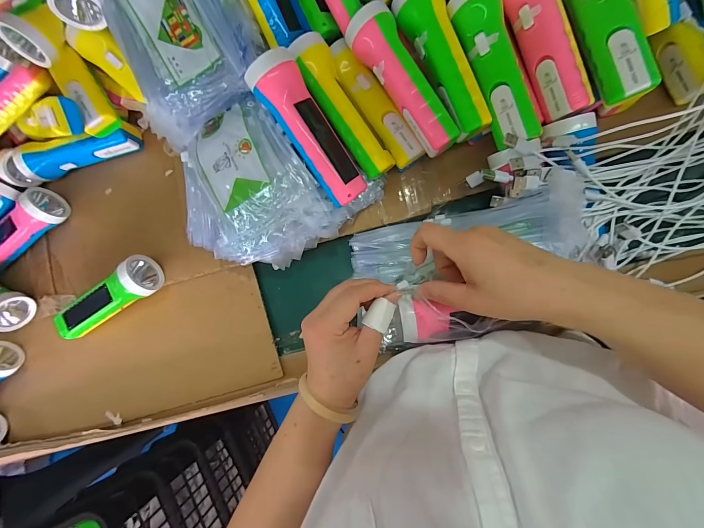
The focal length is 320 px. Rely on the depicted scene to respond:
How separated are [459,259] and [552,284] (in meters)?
0.069

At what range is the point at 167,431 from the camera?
1.180m

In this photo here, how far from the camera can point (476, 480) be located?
20.2 centimetres

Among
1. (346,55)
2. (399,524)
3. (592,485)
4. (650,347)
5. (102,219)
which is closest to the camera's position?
(592,485)

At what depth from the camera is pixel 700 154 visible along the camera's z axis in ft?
1.161

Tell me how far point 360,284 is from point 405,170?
182mm

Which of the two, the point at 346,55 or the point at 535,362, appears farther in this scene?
the point at 346,55

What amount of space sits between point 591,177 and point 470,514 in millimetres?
319

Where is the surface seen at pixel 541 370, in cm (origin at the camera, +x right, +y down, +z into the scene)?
(17.8, 10.0, 30.5)

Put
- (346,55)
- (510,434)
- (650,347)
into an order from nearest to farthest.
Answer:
1. (510,434)
2. (650,347)
3. (346,55)

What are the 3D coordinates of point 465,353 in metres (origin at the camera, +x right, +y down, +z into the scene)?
(0.110, 0.087, 0.315)

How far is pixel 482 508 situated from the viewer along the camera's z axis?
7.41 inches

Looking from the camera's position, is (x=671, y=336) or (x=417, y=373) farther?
(x=417, y=373)

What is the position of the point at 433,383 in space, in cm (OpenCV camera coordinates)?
(7.7, 11.4, 30.8)

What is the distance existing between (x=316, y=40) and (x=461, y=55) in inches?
6.06

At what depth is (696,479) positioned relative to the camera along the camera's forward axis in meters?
0.164

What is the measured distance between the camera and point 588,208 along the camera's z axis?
33.7 cm

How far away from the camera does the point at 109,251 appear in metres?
0.489

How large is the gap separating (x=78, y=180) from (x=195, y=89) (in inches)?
10.63

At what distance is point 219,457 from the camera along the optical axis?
0.882 meters

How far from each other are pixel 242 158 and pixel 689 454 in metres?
0.423

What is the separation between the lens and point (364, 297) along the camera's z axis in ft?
0.944
